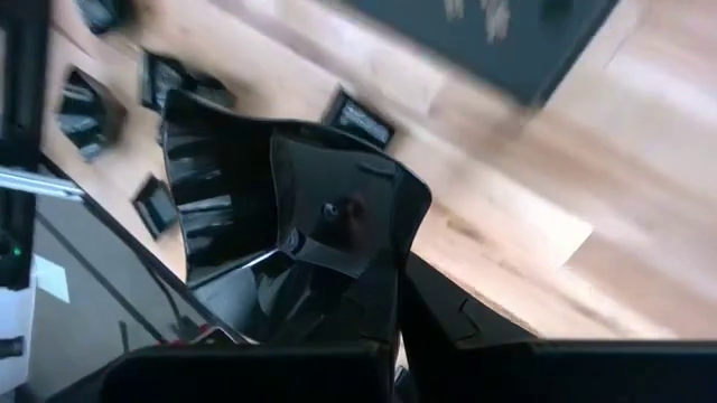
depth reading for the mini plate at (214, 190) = 13.2 centimetres
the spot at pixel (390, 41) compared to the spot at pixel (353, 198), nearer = the spot at pixel (353, 198)
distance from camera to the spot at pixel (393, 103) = 29.0 centimetres
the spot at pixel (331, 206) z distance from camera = 12.6 centimetres
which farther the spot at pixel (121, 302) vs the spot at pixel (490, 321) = the spot at pixel (121, 302)
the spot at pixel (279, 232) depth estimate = 13.5 centimetres
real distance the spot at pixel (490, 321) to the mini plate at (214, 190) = 10.7 centimetres
